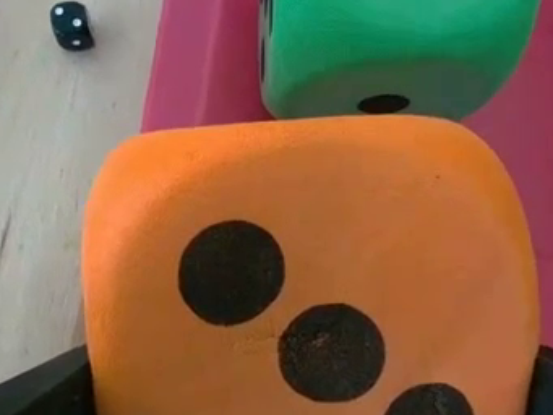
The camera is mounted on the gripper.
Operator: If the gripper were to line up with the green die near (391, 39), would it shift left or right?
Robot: Right!
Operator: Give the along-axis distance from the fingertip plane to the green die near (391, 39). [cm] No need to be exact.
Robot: Approximately 6 centimetres.
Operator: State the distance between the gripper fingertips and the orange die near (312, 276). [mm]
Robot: About 31 millimetres from the orange die near (312, 276).
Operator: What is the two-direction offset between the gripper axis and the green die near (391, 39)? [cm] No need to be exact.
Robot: Move the gripper 2 centimetres right and 6 centimetres up.
